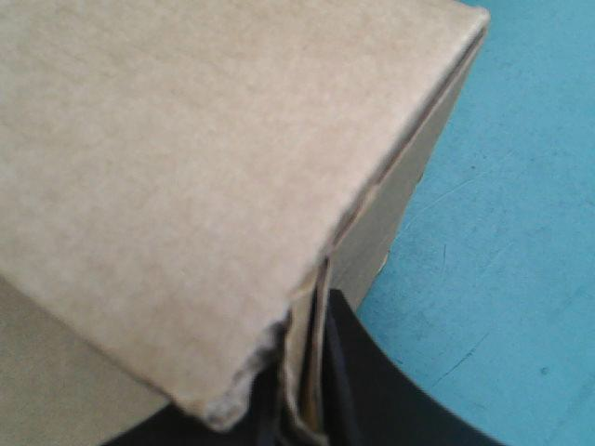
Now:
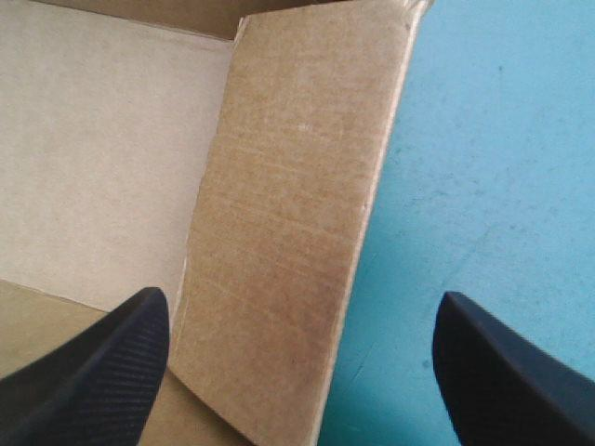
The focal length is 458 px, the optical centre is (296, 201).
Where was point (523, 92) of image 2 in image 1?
out of view
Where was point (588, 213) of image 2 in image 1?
out of view
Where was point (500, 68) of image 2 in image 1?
out of view
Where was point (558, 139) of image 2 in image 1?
out of view
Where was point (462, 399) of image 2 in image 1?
on the gripper
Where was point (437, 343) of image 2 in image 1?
on the gripper
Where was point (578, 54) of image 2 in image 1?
out of view
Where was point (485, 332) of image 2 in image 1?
on the gripper
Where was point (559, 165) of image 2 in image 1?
out of view
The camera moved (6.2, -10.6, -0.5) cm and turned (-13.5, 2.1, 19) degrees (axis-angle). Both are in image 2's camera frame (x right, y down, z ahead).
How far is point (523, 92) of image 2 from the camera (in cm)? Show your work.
Same point in image 1: out of view, so can't triangulate
Depth ≈ 25.6 cm
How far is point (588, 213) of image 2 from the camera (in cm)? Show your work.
Same point in image 1: out of view, so can't triangulate
Depth ≈ 25.3 cm
